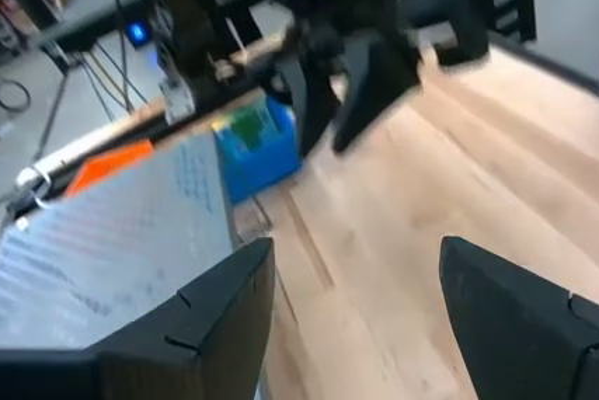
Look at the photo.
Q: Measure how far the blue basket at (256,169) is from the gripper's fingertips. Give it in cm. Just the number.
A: 41.9
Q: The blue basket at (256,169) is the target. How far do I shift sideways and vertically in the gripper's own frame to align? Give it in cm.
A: 8.3 to the left and 11.7 down
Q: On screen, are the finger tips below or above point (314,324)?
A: above
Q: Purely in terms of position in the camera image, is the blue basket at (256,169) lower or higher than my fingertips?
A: higher
